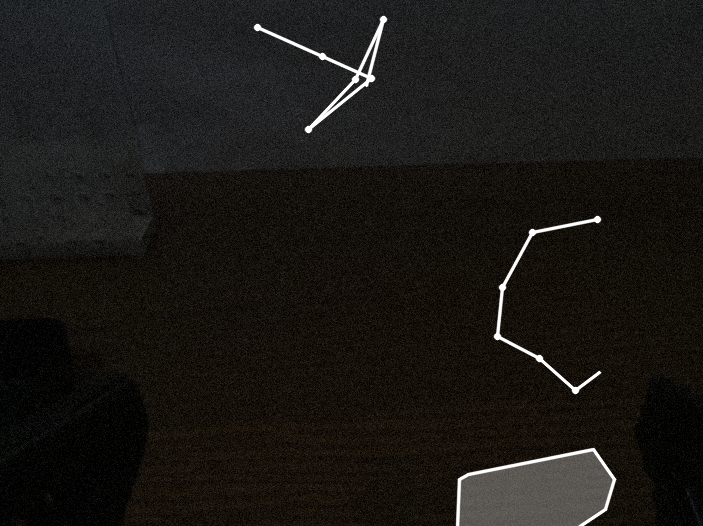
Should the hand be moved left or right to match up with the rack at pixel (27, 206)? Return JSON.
{"estimate": "left"}
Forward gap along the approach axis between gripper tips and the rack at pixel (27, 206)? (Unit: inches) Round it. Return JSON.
{"estimate_in": 11}
